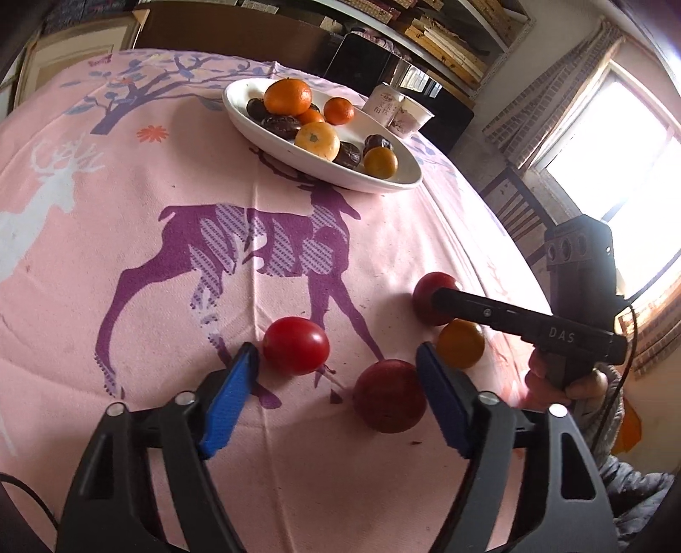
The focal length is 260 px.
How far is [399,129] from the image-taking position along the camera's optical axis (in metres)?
0.47

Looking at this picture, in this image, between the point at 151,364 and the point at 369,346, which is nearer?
the point at 151,364

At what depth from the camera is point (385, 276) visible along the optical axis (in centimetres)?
20.4

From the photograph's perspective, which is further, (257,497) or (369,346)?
(369,346)

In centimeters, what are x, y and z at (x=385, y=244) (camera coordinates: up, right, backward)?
(3.2, 4.4, -23.0)

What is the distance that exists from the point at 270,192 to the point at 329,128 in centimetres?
8.0

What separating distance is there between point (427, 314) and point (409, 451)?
0.323 ft

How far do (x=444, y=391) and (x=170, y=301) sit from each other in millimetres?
131

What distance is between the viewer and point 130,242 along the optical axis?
0.12 meters

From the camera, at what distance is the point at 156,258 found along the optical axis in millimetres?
121

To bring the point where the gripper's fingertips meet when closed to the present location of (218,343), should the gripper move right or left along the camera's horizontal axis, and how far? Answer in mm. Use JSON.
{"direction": "left", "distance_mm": 57}

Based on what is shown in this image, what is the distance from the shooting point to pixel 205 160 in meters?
0.18

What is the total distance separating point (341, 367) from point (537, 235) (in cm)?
99.4

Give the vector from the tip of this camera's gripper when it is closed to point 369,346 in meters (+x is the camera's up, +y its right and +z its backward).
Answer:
(-0.006, 0.020, -0.028)

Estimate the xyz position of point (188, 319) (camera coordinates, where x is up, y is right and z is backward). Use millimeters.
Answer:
(-20, -74, -114)

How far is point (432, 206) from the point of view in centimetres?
33.2

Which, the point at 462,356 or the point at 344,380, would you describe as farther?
the point at 462,356

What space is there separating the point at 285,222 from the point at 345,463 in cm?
15.9

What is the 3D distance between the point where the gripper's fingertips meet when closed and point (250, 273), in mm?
66

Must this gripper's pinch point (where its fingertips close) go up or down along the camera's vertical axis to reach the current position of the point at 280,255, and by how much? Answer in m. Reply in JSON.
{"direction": "up", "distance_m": 0.051}

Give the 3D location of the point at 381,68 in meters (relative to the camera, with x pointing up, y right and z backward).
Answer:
(0.979, 0.205, -0.905)

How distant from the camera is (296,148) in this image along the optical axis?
0.18m

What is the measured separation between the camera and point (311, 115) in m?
0.23

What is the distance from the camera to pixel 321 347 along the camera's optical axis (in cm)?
11.5

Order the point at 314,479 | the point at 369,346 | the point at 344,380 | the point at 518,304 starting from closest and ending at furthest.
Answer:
the point at 314,479, the point at 344,380, the point at 369,346, the point at 518,304

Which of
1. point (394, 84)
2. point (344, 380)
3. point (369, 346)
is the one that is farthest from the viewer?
point (394, 84)

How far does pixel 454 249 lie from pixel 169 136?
0.33 m
